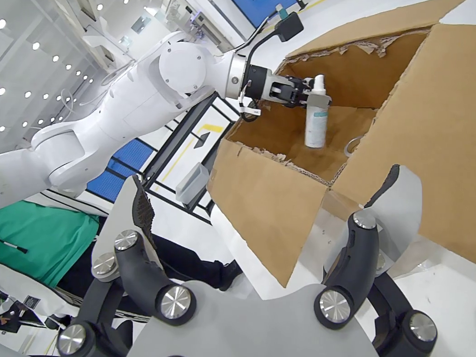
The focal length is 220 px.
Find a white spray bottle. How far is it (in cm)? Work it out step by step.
Position in the image: (315, 115)
Edges: (306, 110), (328, 113)
Size in pixels = √((328 − 306)² + (113 − 110)²) = 22 px
Actual size ≈ 4.0 cm
Depth = focal length × actual size / size in pixels = 220 × 4.0 / 22 = 40.0 cm
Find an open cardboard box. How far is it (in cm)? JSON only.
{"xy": [457, 117], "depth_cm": 17.4}
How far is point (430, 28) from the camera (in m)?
0.235
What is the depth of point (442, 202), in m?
0.153
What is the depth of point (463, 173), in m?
0.153
